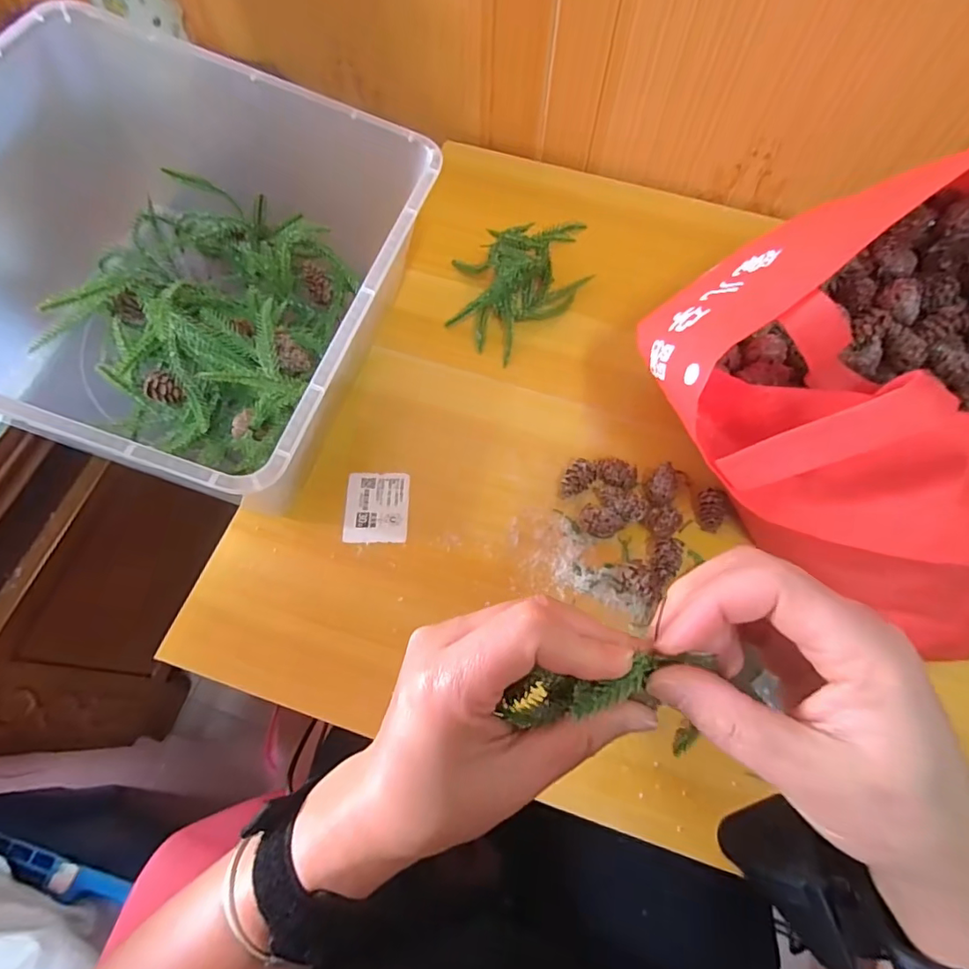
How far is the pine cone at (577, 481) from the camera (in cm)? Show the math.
Endpoints: (559, 495), (595, 462)
Real size: about 3.8 cm
Size in pixels = sqrt((595 - 559)^2 + (495 - 462)^2) = 49 px
Focal length: about 520 px
Distance = focal length * real size / size in pixels = 520 * 3.8 / 49 = 40.3 cm
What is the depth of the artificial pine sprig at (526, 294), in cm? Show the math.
Endpoints: (449, 327), (565, 223)
Real size: about 14.3 cm
Size in pixels = sqrt((565 - 449)^2 + (327 - 223)^2) = 156 px
Distance = focal length * real size / size in pixels = 520 * 14.3 / 156 = 47.7 cm
